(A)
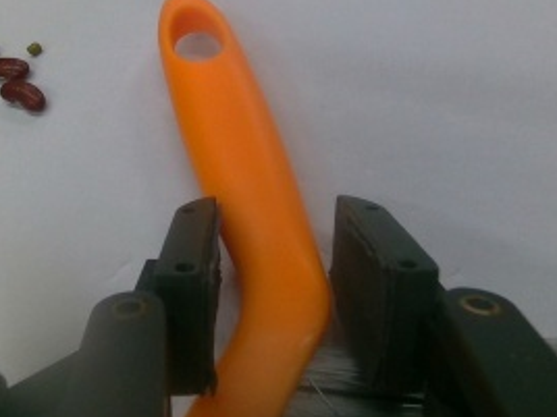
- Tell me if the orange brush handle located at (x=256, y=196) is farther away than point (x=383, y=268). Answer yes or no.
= Yes.
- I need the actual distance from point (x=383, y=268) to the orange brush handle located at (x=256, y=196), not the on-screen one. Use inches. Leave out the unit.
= 1.3
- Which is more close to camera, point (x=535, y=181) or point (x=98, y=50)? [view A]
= point (x=535, y=181)
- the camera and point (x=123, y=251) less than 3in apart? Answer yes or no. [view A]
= No.
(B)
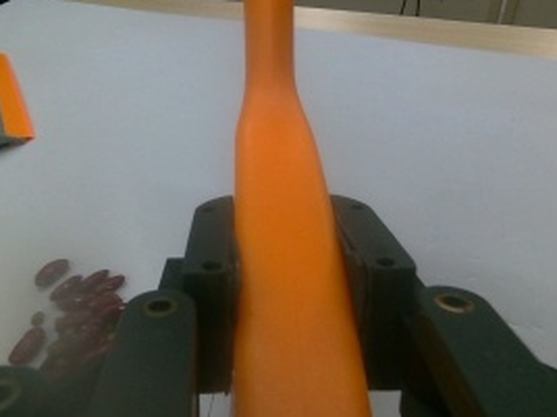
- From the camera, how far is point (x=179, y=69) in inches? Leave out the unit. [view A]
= 4.4
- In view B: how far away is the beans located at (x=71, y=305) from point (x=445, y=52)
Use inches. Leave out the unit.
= 11.6
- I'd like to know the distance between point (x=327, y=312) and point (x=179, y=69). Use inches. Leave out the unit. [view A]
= 2.8
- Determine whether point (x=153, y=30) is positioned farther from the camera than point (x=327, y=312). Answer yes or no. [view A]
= Yes.
